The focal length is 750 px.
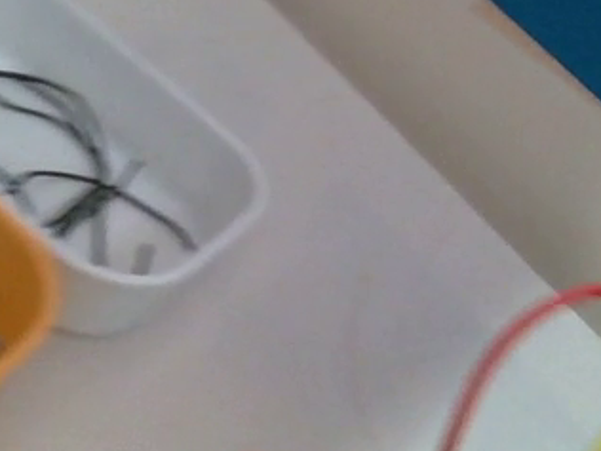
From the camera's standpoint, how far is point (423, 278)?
585 mm

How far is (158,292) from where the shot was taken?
0.359 metres

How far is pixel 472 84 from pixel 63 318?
0.511 m

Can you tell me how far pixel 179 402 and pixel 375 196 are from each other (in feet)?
0.974

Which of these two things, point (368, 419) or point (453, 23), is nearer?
point (368, 419)

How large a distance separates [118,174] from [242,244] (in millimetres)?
93

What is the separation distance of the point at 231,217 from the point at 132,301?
0.354 feet

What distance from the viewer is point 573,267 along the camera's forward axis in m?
0.733

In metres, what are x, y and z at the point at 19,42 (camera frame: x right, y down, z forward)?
(-0.182, -0.118, 0.487)

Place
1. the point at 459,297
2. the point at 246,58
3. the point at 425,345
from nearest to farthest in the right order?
the point at 425,345, the point at 459,297, the point at 246,58

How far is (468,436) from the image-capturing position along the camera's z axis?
0.486 m

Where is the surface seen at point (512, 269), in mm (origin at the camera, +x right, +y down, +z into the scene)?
(186, 39, 666)

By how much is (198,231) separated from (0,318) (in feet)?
0.514

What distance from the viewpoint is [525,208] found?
2.445ft

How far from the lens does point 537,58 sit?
709 millimetres

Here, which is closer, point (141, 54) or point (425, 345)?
point (425, 345)

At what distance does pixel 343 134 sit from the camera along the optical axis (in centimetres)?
67.3

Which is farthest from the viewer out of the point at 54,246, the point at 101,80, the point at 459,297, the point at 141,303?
the point at 459,297

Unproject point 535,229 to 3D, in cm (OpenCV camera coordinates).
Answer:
(23.0, 0.5, 74.5)

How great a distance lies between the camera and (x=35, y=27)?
481 mm

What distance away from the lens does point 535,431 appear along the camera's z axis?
0.527 m

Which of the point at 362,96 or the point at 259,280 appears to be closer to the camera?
the point at 259,280

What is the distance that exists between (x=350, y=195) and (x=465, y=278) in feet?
0.379
